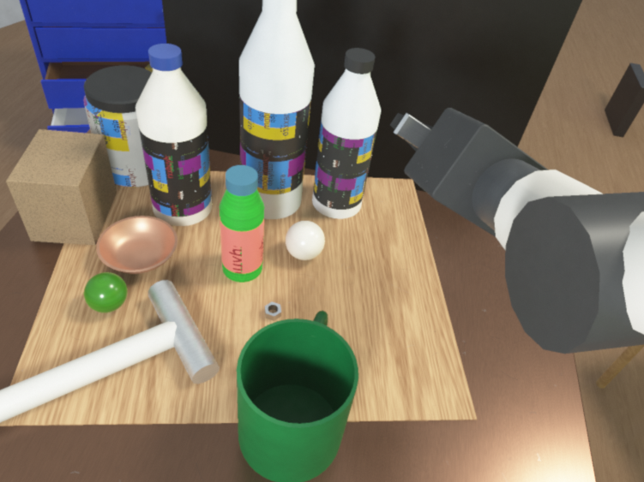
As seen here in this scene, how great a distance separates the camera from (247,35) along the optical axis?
926 millimetres

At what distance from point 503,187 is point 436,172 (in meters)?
0.049

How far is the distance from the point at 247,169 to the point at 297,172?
0.118 m

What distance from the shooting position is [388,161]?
41.61 inches

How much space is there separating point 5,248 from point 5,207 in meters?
1.537

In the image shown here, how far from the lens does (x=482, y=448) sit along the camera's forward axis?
48.2cm

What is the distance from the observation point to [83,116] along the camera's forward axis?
207.6 cm

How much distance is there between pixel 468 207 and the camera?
359 millimetres

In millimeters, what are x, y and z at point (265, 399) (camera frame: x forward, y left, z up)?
(488, 51, -143)

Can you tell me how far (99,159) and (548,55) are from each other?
0.693 meters

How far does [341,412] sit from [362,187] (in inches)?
12.89

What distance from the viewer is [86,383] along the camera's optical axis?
1.551 feet

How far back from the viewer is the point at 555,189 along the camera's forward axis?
0.287 m

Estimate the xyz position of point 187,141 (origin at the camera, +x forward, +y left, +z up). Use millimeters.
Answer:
(551, 138, 102)

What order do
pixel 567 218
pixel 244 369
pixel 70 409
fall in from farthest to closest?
pixel 70 409 > pixel 244 369 > pixel 567 218

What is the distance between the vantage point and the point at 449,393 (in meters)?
0.515

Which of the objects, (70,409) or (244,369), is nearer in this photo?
(244,369)

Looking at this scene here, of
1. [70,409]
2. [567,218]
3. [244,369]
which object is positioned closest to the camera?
[567,218]

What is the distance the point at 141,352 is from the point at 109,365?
28 mm

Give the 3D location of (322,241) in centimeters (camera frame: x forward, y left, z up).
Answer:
(59.5, -0.1, -0.1)

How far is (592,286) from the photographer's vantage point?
0.728 ft
